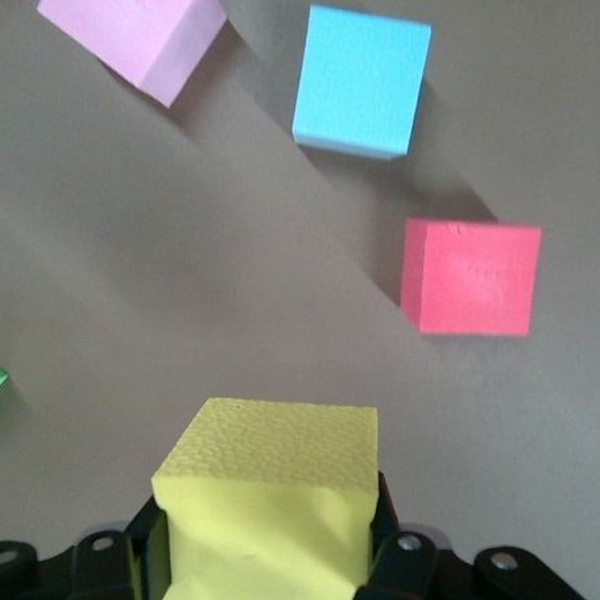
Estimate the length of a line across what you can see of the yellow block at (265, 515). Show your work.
Physical span: about 5.2 cm
Edge pixels: (169, 515), (372, 515)
Apparent span = 372 - 169 = 203 px
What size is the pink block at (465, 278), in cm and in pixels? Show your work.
Physical span: about 7.3 cm
Edge pixels: (404, 274), (533, 283)
Apparent span = sqrt((533 - 404)^2 + (283 - 274)^2) = 129 px
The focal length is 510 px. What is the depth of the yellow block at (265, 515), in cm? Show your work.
Depth = focal length * physical span / apparent span = 510 * 5.2 / 203 = 13.1 cm
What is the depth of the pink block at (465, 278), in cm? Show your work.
Depth = focal length * physical span / apparent span = 510 * 7.3 / 129 = 28.9 cm
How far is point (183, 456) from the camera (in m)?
0.14
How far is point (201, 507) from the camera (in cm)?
12.9
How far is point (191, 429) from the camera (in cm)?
15.3
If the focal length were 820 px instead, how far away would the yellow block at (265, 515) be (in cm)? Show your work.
Depth = focal length * physical span / apparent span = 820 * 5.2 / 203 = 21.0 cm
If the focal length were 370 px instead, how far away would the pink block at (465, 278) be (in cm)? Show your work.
Depth = focal length * physical span / apparent span = 370 * 7.3 / 129 = 20.9 cm
